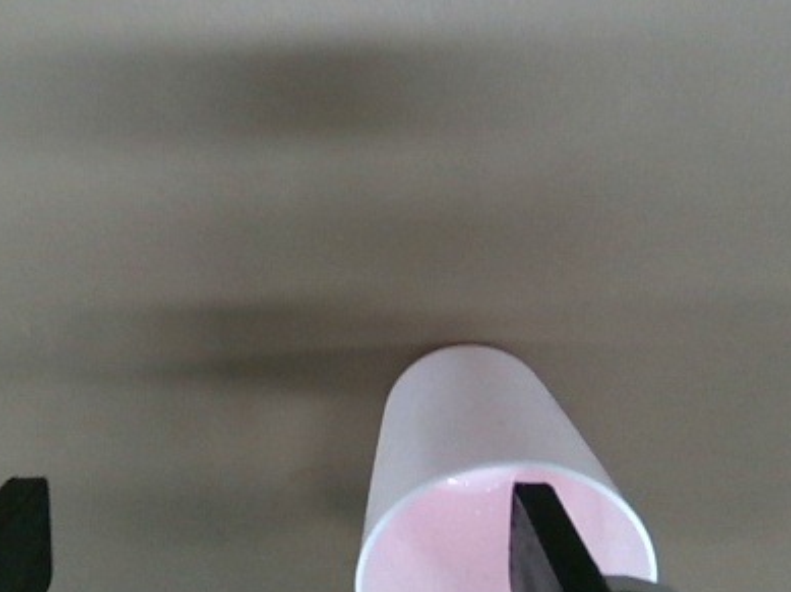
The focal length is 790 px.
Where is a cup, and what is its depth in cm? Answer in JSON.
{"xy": [474, 426], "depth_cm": 20.9}
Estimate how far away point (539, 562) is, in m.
0.13
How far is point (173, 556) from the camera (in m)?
0.30
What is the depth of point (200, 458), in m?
0.29
